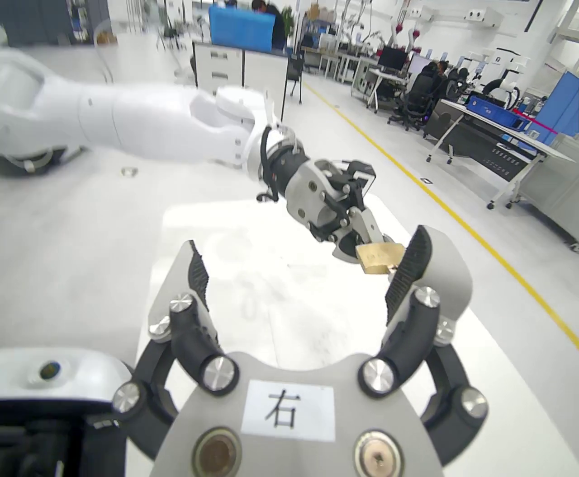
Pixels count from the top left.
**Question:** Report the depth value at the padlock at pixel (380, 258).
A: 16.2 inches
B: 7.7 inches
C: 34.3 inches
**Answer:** B

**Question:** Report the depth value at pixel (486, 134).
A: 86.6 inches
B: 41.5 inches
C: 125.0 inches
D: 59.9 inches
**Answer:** A

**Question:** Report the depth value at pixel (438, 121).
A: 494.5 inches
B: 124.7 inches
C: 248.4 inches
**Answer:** B

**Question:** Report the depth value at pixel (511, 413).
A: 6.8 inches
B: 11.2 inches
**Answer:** B

